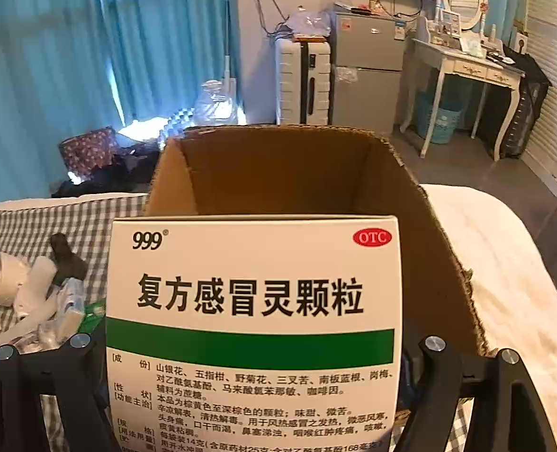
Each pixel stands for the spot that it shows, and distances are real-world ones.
Please estimate how far the spot at pixel <94, 276> lies from the spot at pixel <238, 290>. Round it. Don't use digits.
thirty-five centimetres
How far off is the spot at pixel <262, 400> from whoever took this picture? Round it. Don't use digits.
seven centimetres
What's the distance to the spot at pixel <327, 171> from the camera position? Round it. Don't use digits.
thirty-two centimetres
distance from camera to the spot at pixel <310, 56>? Round it. Don't use digits.
one hundred twenty-seven centimetres
How do the spot at pixel <176, 190> and the spot at pixel <238, 290> compare, which is closer to the camera?
the spot at pixel <238, 290>
please estimate depth for the spot at pixel <254, 272>
Round it. Don't use digits.
seven centimetres
How far away from the viewer does the spot at pixel <94, 276> sit? Round it. Don't use digits.
thirty-three centimetres
